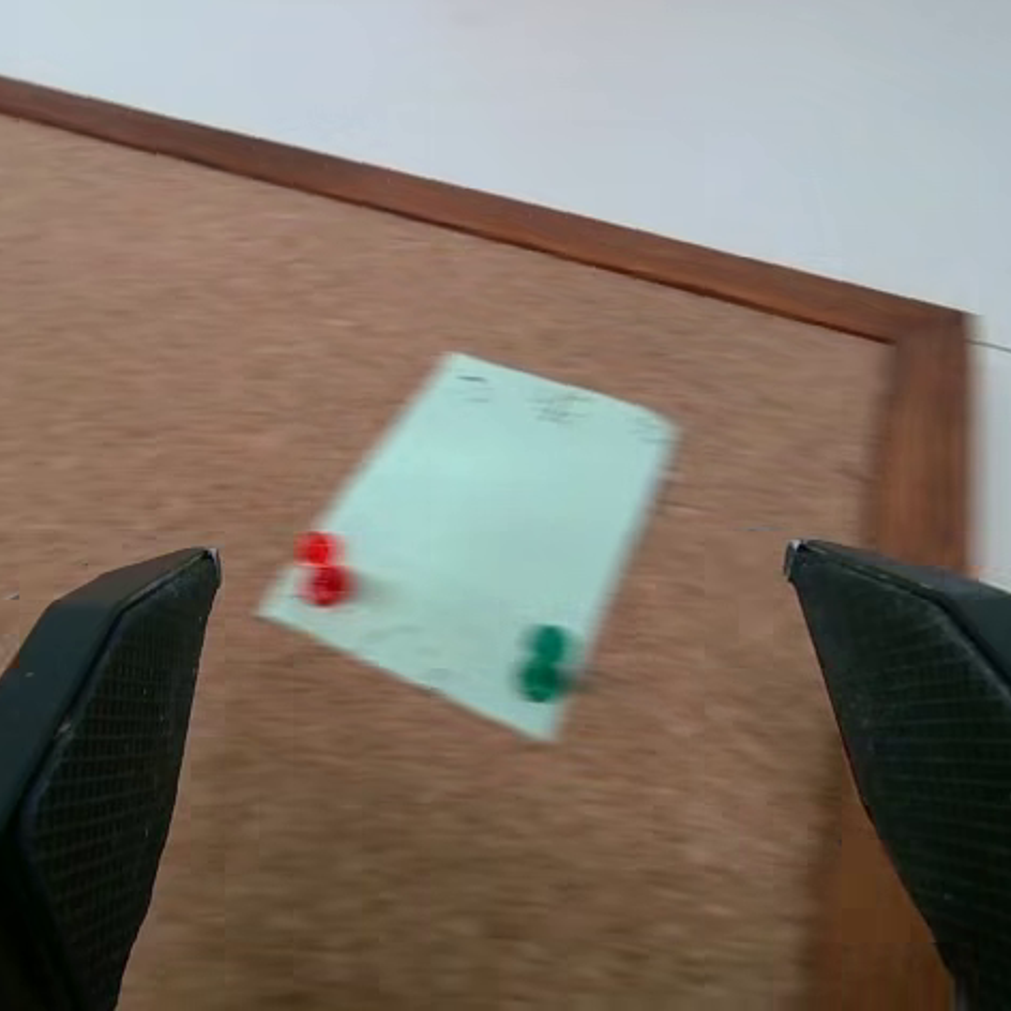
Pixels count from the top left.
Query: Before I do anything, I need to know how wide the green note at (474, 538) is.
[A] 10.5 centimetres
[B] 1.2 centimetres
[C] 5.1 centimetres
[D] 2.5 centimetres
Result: C
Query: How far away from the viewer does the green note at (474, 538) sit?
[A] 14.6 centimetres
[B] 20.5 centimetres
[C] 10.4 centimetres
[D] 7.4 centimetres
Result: A
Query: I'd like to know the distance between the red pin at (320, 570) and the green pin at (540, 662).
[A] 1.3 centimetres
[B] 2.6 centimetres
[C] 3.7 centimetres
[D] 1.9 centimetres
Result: C
